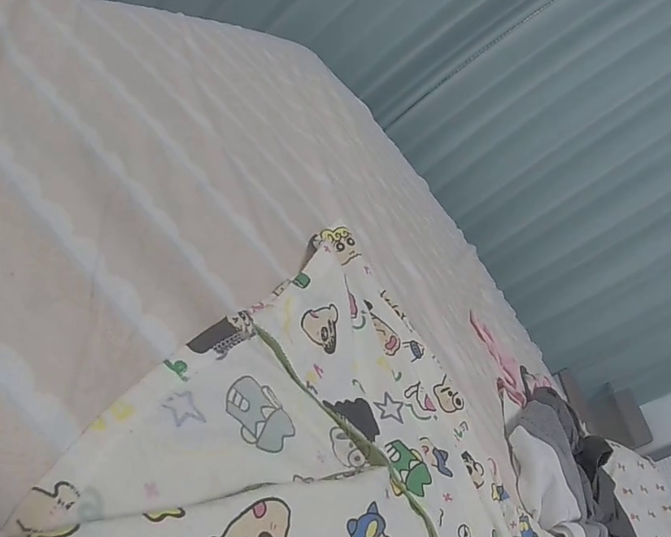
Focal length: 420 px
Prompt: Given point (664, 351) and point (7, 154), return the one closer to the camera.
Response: point (7, 154)

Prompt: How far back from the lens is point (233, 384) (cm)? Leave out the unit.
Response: 21

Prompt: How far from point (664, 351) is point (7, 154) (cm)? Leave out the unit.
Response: 221

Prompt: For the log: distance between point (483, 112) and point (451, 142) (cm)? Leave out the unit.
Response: 15

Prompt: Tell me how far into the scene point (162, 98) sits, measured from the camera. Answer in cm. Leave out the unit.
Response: 37

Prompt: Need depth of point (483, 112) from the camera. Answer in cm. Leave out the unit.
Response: 141

